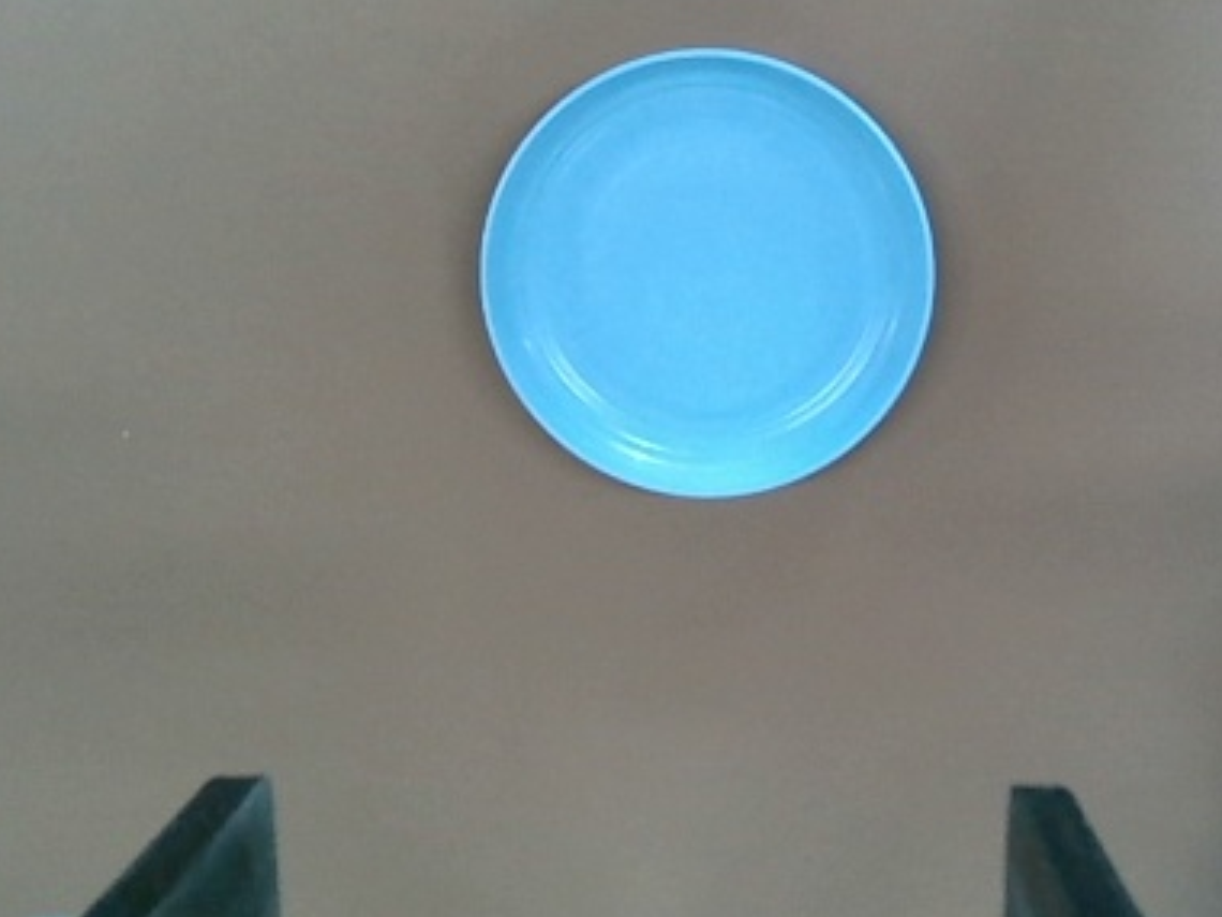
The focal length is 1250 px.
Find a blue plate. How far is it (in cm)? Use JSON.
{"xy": [709, 246], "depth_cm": 56.2}
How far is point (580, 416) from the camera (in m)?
0.574
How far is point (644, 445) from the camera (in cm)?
57.9
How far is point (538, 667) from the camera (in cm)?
61.6
